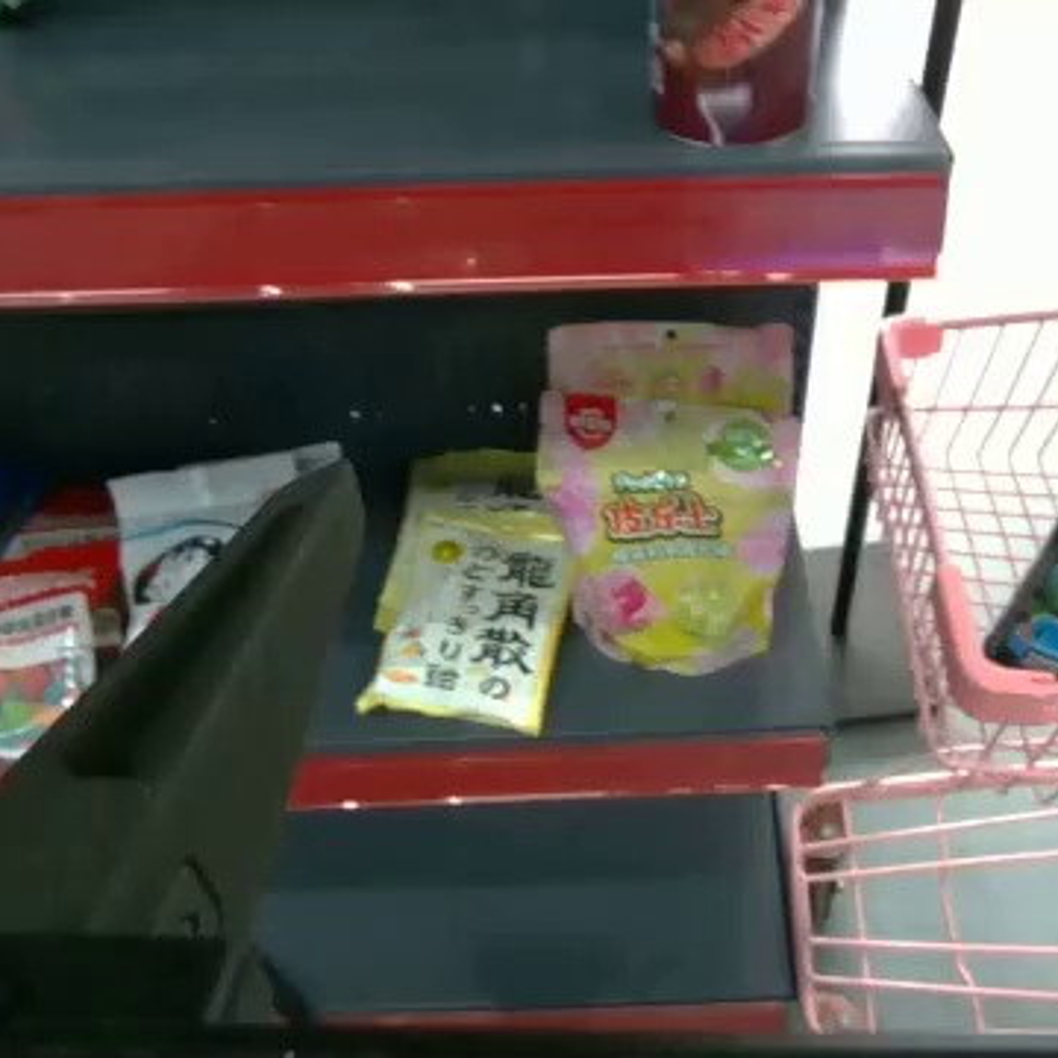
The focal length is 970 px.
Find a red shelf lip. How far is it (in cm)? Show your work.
Pixel: (157, 248)
Edges: (330, 189), (333, 295)
Size in pixels = sqrt((333 - 330)^2 + (295 - 189)^2) = 106 px
True size ≈ 3.9 cm
Distance = focal length * true size / size in pixels = 970 * 3.9 / 106 = 35.7 cm
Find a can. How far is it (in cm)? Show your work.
Pixel: (736, 45)
Edges: (653, 72), (809, 72)
Size in pixels = 809 - 653 = 156 px
True size ≈ 5.9 cm
Distance = focal length * true size / size in pixels = 970 * 5.9 / 156 = 36.7 cm
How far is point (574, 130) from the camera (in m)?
0.392
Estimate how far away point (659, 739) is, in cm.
67.3
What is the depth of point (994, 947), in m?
1.079
